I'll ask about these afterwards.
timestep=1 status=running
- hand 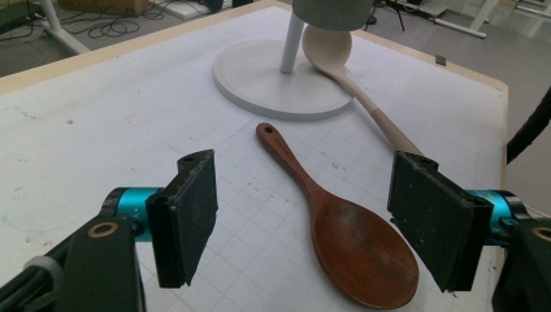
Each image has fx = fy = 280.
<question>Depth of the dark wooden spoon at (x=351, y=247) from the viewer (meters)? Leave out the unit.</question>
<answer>0.23</answer>
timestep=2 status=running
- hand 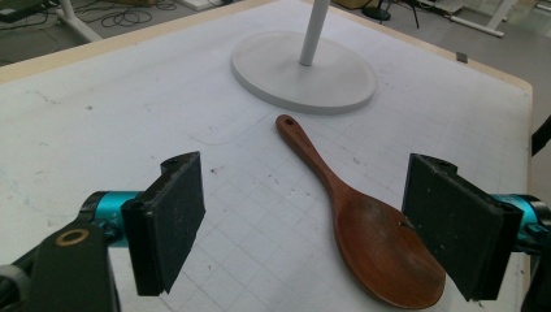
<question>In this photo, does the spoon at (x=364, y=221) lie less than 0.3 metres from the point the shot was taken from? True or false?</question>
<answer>true</answer>
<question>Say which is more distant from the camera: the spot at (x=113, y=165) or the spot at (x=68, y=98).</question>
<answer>spot at (x=68, y=98)</answer>
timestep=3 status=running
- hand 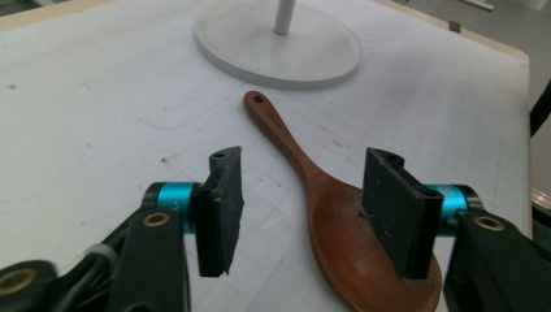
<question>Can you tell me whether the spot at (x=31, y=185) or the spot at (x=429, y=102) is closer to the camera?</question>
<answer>spot at (x=31, y=185)</answer>
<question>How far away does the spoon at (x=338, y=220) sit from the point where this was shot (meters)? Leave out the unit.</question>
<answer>0.19</answer>
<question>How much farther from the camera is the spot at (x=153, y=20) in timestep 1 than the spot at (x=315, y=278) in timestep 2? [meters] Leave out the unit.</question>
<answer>1.74</answer>
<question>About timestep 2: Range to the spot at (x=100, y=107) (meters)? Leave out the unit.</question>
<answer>0.30</answer>
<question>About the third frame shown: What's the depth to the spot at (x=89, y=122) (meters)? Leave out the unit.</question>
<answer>0.23</answer>
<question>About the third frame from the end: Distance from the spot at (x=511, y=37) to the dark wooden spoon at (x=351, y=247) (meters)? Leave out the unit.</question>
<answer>3.73</answer>
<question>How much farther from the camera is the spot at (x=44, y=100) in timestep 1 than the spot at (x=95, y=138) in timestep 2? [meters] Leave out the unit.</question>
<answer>0.05</answer>
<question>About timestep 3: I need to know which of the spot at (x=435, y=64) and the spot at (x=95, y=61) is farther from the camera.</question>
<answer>spot at (x=435, y=64)</answer>
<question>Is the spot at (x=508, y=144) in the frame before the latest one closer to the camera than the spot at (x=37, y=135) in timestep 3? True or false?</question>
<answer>false</answer>
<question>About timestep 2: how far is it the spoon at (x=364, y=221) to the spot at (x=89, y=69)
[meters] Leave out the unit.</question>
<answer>0.35</answer>
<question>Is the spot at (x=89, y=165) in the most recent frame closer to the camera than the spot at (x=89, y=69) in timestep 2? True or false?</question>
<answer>true</answer>
